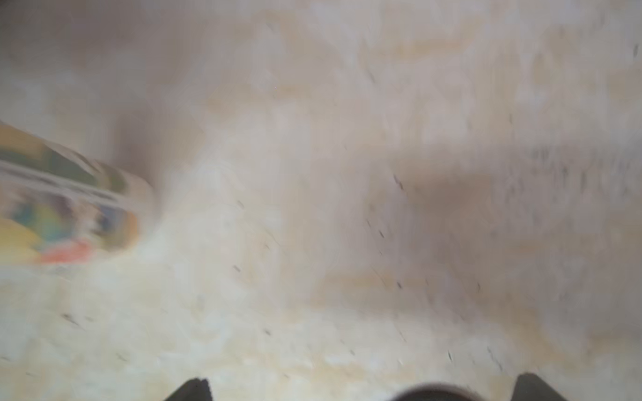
In camera coordinates, the spot at pixel (54, 214) has a depth of 0.18 m.
The camera sees the spot at pixel (516, 288) at a depth of 0.16 m.
The photo places the spot at pixel (233, 157) at a depth of 0.24 m.
